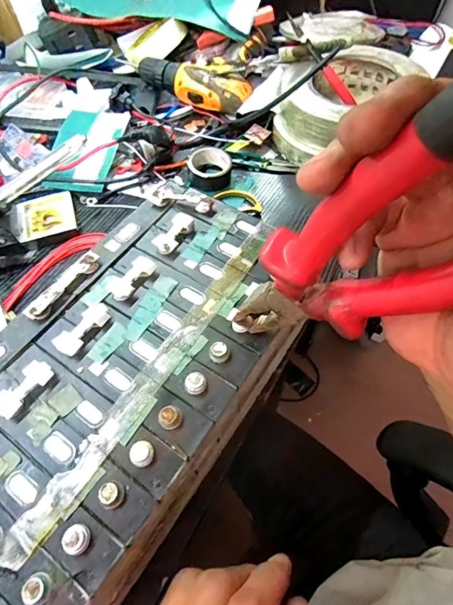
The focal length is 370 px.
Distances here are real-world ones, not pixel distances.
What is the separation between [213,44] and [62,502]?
66.3cm

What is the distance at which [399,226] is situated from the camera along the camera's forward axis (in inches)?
7.46

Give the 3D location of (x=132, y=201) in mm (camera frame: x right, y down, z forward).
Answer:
(-127, -135, 504)

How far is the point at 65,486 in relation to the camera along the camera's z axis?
0.223 m

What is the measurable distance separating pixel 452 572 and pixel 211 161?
584 mm

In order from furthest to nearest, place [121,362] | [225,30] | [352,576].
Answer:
[225,30]
[352,576]
[121,362]

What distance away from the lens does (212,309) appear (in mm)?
291

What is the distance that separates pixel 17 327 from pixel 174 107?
1.491 ft

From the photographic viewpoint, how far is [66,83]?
2.036 feet

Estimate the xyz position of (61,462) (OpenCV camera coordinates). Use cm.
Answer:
(-10.5, 10.1, 23.2)

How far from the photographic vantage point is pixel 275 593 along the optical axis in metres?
0.195

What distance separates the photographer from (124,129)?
0.524m

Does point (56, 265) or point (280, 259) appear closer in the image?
point (280, 259)

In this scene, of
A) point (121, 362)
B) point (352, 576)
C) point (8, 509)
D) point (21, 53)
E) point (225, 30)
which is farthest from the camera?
point (21, 53)

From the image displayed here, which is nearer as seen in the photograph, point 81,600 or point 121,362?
point 81,600

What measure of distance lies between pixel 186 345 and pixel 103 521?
0.121m

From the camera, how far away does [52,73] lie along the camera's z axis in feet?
2.008

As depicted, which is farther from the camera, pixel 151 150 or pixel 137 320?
pixel 151 150

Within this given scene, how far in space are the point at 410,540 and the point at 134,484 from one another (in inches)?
20.27

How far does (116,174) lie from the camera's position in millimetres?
518

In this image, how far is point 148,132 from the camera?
47.4 cm

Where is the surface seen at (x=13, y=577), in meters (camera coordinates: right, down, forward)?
(-0.117, 0.150, 0.199)

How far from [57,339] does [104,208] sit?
10.96 inches
